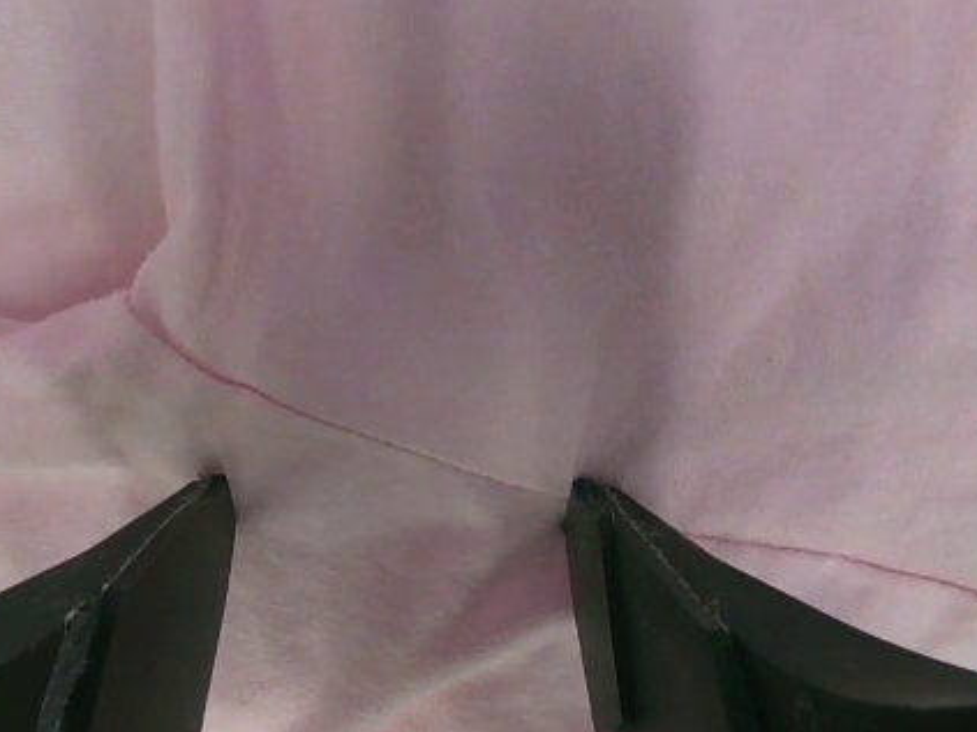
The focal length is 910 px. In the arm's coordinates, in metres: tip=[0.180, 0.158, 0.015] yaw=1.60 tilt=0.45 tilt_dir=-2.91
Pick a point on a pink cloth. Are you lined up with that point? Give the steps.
Pink cloth: at (407, 188)
Going straight down, the gripper lands at: (402, 508)
Error right in the image: about 0.002 m
Error up in the image: about 0.053 m
Image right, in the arm's axes = (cos(yaw), sin(yaw)) = (cos(1.60), sin(1.60)) = (-0.029, 1.000)
Image up, in the arm's axes = (-sin(yaw), cos(yaw)) = (-1.000, -0.029)
Move = error right * image right + error up * image up = 0.002 * (-0.029, 1.000) + 0.053 * (-1.000, -0.029) = (-0.053, 0.000) m
Goal = tip + move = (0.180, 0.158) + (-0.053, 0.000) = (0.127, 0.158) m
Distance to move = sqrt((-0.053)^2 + 0.000^2) = 0.053 m
Lined up (within 0.02 m)? 0.053 >= 0.02, so no
